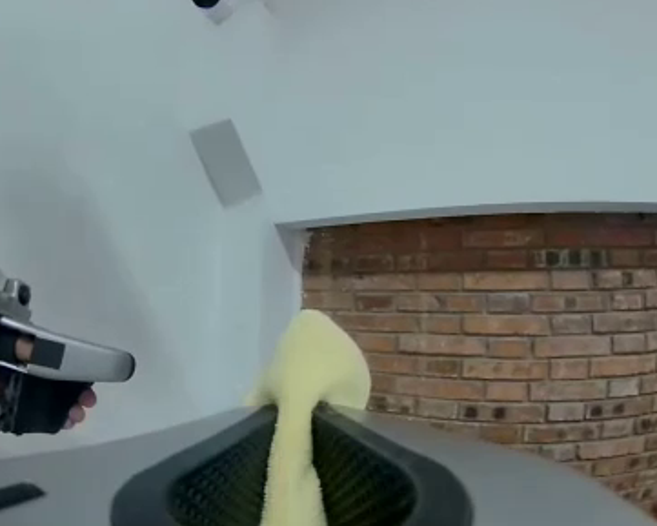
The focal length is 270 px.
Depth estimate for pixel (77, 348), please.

14.5 cm.

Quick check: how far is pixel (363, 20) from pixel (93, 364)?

111.1 cm.

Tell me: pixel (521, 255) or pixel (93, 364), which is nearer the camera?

Pixel (93, 364).

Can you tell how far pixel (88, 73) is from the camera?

39.7 cm.

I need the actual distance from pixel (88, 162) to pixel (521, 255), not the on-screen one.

104.4 cm.

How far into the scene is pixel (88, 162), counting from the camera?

41.8 cm.

